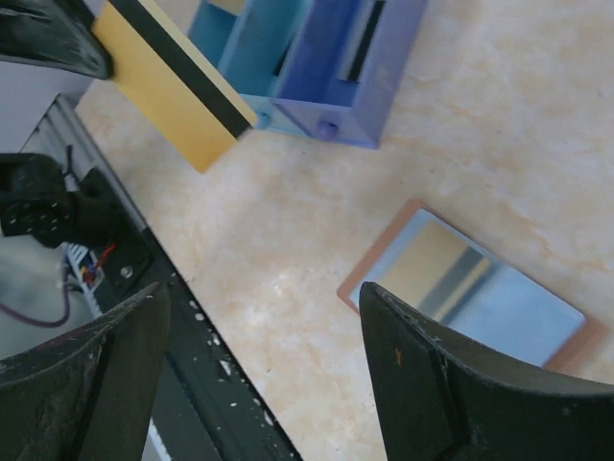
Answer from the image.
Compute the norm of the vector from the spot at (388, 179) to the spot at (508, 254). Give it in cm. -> 11.4 cm
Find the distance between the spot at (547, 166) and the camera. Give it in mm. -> 318 mm
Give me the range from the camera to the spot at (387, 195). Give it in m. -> 0.369 m
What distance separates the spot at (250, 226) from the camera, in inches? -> 16.9 in
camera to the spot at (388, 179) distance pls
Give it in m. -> 0.372 m
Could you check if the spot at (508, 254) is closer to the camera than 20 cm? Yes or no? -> No
